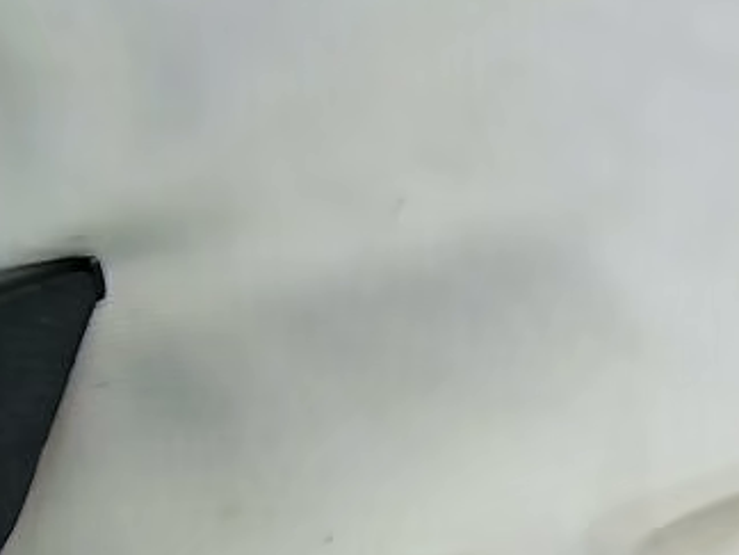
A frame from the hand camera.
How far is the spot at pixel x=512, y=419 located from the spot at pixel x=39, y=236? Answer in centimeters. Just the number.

7.7

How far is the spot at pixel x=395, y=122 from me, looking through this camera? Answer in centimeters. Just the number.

11.5

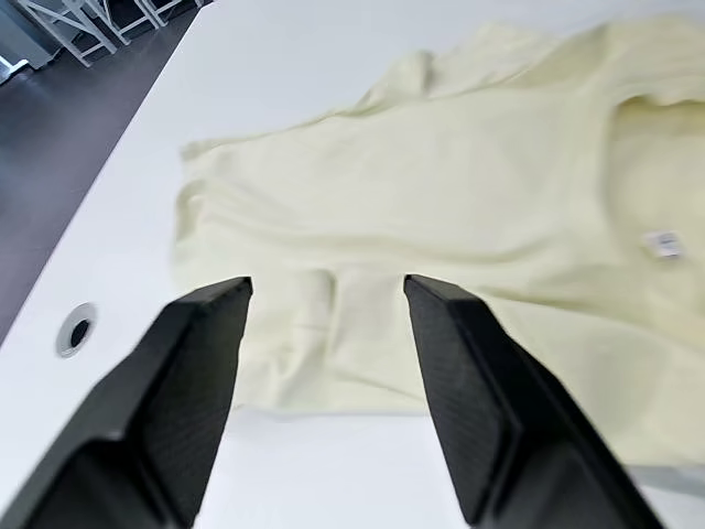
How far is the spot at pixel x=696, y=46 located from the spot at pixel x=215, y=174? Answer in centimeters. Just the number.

46.7

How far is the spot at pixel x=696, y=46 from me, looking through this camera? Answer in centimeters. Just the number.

22.3

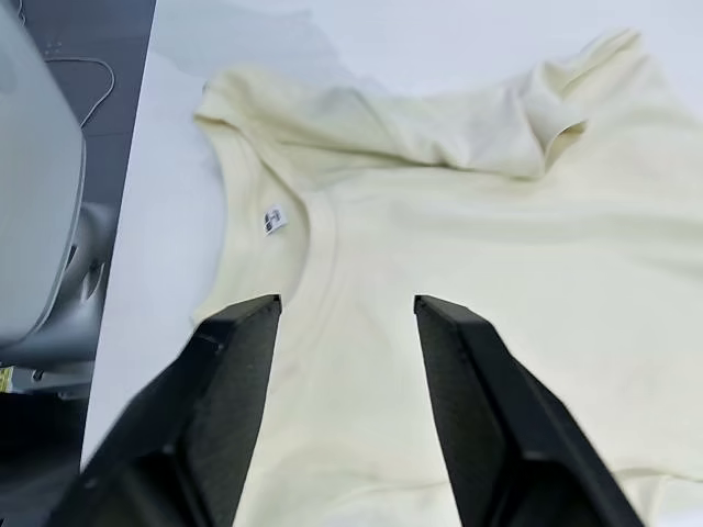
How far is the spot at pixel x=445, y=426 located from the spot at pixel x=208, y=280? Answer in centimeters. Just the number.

17.1

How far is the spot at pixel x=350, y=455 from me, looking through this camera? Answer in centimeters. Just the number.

16.9

